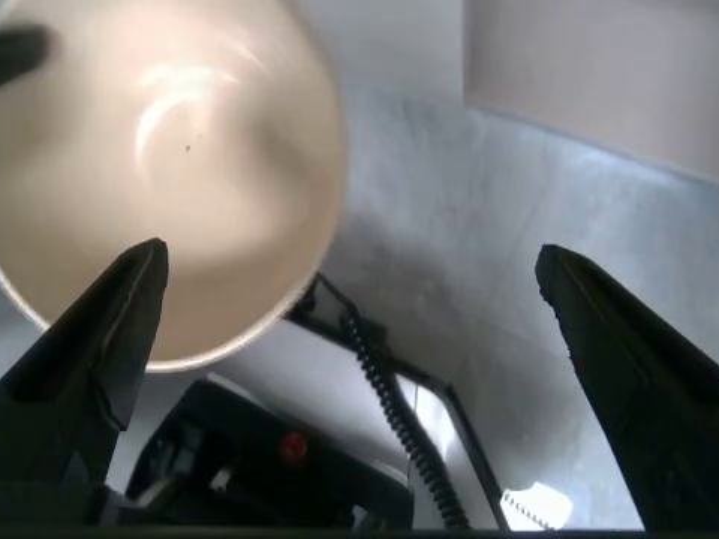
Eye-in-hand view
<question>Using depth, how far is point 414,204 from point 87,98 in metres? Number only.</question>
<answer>0.552</answer>
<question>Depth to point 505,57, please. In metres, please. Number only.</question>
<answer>0.594</answer>
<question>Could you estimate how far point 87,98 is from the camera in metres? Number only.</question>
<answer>0.210</answer>
